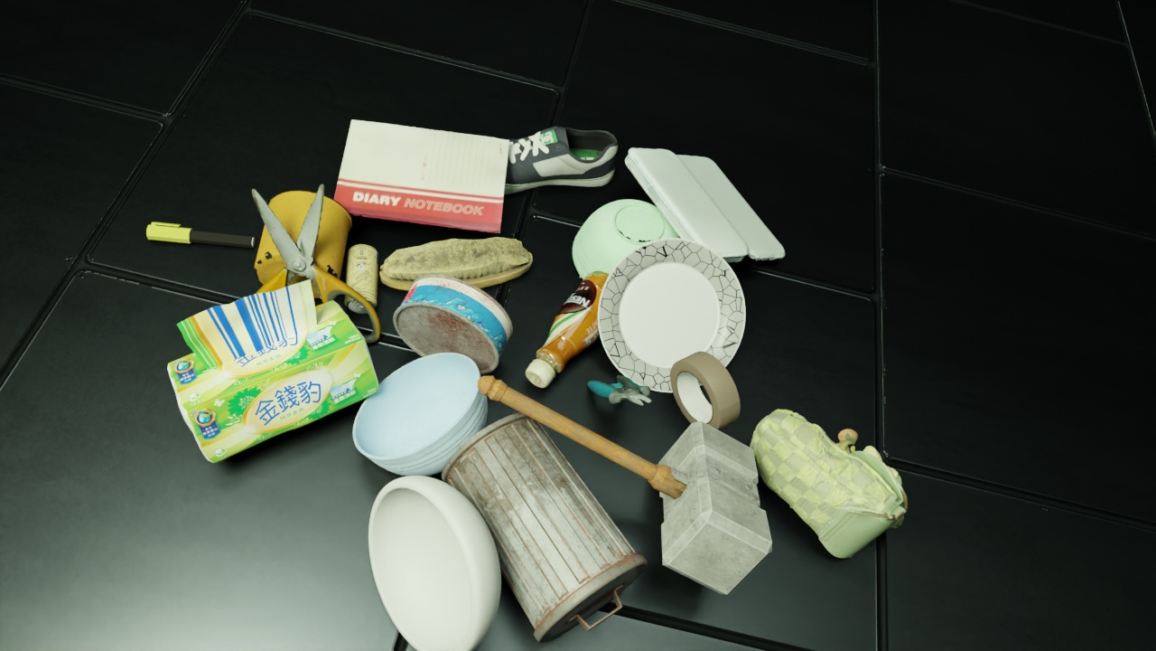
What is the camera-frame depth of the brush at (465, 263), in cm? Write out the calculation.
Edge pixels: (380, 267), (532, 260)
Real span across the view ≈ 19.3 cm
Apparent span = √((532 - 380)² + (267 - 260)²) = 152 px
Focal length ≈ 830 px
Depth = focal length × real span / apparent span = 830 × 19.3 / 152 = 105.4 cm
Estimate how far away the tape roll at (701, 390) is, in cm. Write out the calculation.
Edge pixels: (687, 356), (723, 427)
Real span across the view ≈ 9.4 cm
Apparent span = √((723 - 687)² + (427 - 356)²) = 80 px
Depth = focal length × real span / apparent span = 830 × 9.4 / 80 = 97.5 cm
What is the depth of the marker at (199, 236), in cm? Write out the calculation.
Edge pixels: (146, 230), (255, 241)
Real span across the view ≈ 13.6 cm
Apparent span = √((255 - 146)² + (241 - 230)²) = 110 px
Depth = focal length × real span / apparent span = 830 × 13.6 / 110 = 102.6 cm
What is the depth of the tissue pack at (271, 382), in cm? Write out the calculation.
Edge pixels: (180, 410), (362, 333)
Real span across the view ≈ 20.9 cm
Apparent span = √((362 - 180)² + (410 - 333)²) = 198 px
Depth = focal length × real span / apparent span = 830 × 20.9 / 198 = 87.6 cm
